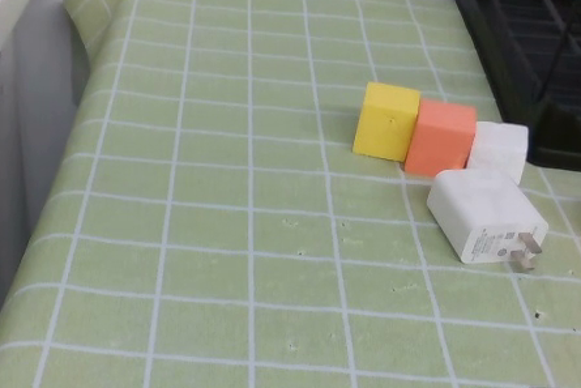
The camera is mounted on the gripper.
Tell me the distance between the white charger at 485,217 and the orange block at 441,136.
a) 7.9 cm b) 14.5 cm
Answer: a) 7.9 cm
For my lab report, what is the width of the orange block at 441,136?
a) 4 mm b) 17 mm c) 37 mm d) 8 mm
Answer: c) 37 mm
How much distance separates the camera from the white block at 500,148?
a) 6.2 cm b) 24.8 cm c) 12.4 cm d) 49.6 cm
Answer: d) 49.6 cm
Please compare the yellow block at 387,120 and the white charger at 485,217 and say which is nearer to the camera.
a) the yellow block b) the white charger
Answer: b) the white charger
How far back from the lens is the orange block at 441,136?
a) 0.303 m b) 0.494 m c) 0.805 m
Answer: b) 0.494 m
